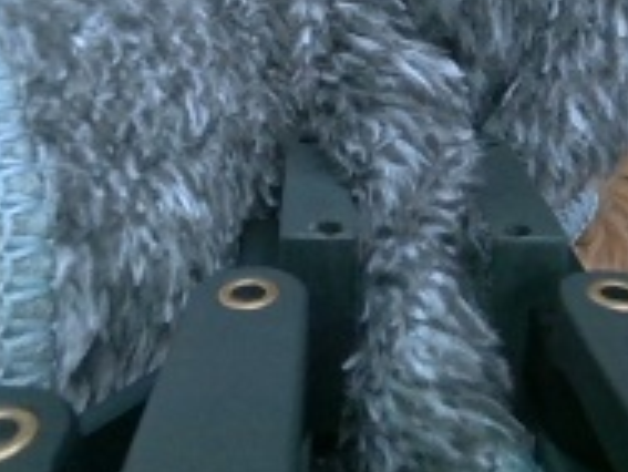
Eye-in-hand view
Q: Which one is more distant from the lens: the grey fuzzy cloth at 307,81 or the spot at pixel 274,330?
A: grey fuzzy cloth at 307,81
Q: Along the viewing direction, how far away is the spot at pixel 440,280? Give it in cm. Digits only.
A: 8.6
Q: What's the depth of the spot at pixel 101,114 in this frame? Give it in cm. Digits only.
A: 9.8
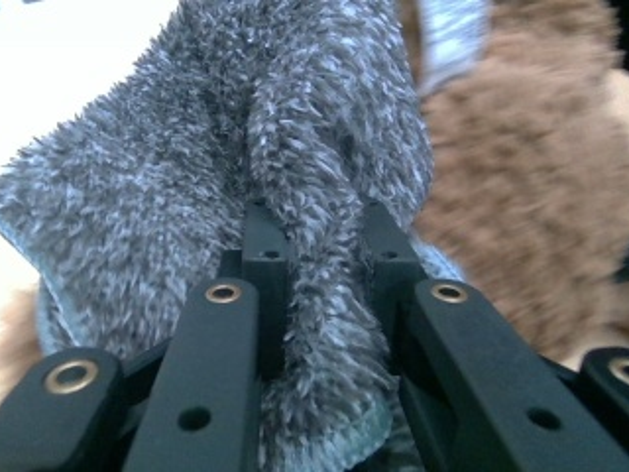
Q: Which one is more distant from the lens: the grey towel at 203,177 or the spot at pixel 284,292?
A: grey towel at 203,177
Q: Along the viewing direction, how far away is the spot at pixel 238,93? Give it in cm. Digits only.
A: 12.6
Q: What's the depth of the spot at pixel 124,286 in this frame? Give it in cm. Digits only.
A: 10.7
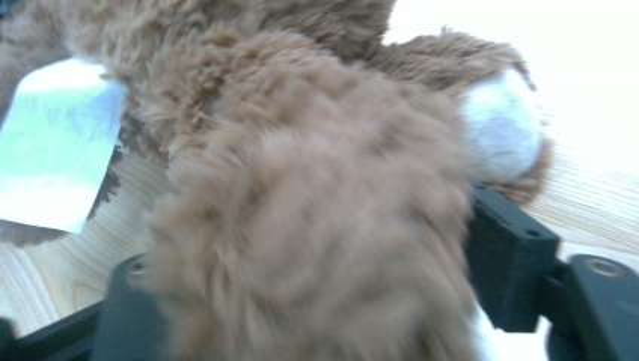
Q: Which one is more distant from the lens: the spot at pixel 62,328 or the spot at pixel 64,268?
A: spot at pixel 64,268
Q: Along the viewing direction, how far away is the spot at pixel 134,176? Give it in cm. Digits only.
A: 23.0
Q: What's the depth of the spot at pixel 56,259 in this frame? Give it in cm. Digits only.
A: 20.0
